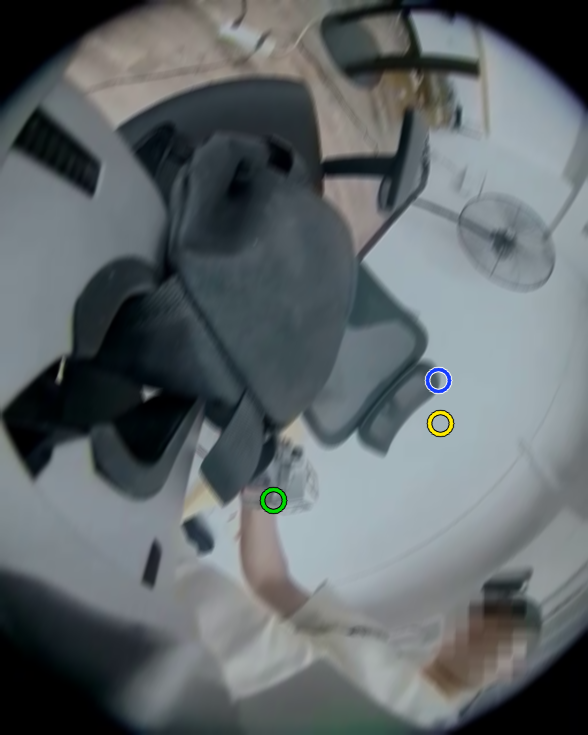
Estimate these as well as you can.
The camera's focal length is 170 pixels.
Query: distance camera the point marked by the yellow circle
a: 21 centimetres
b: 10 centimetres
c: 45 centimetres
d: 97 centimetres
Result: d
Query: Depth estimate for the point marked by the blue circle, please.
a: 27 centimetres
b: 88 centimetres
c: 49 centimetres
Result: c
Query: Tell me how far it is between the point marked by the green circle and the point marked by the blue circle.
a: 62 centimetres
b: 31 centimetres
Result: a
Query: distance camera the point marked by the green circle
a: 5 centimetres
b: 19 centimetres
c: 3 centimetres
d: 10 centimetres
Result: b
